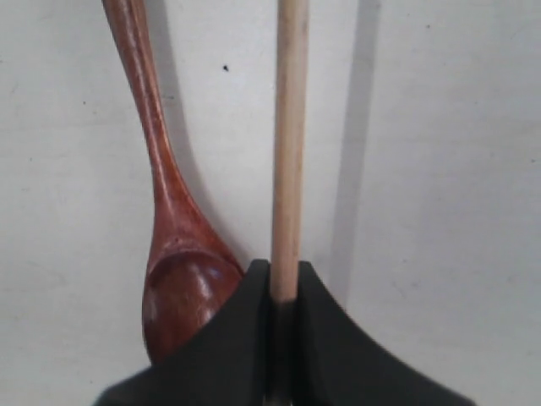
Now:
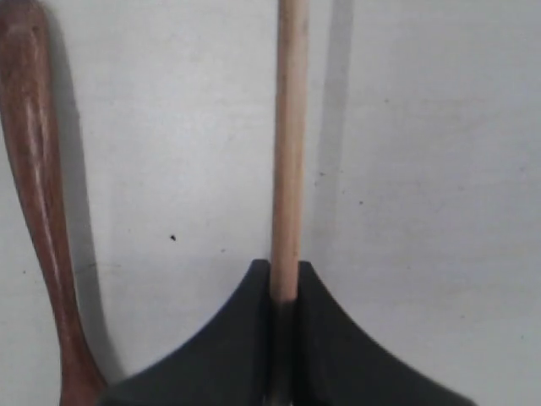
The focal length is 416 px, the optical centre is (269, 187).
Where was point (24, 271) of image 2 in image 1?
[84, 103]
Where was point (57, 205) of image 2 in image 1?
[116, 19]
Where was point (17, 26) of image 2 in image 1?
out of view
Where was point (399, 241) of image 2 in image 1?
[467, 72]
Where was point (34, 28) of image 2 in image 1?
out of view
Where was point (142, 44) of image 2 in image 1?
out of view
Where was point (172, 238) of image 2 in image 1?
[225, 69]
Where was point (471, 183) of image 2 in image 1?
out of view
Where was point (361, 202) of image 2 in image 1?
[427, 26]
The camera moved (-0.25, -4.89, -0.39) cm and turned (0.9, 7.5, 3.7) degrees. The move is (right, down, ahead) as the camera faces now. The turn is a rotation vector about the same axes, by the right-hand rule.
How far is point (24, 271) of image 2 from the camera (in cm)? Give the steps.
Match in image 1: (84, 103)
Lens distortion: small
Corrected for the turn = (84, 103) rotated by (-0.9, -7.5, -3.7) degrees = (10, 119)
Disparity in y = 119 - 271 = -152 px
Pixels from centre = 119 - 187 = -68 px
Depth = (focal length * move down - pixels from centre * move ahead) / disparity = (416 * (-4.89) - (-68) * (-0.39)) / (-152) = (-2034.24 - 26.52) / (-152) = -2060.76 / (-152) = 13.6 cm
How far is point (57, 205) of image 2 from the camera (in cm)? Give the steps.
Match in image 1: (116, 19)
Lens distortion: small
Corrected for the turn = (116, 19) rotated by (-0.9, -7.5, -3.7) degrees = (41, 29)
Disparity in y = 29 - 205 = -176 px
Pixels from centre = 29 - 187 = -158 px
Depth = (focal length * move down - pixels from centre * move ahead) / disparity = (416 * (-4.89) - (-158) * (-0.39)) / (-176) = (-2034.24 - 61.62) / (-176) = -2095.86 / (-176) = 11.9 cm
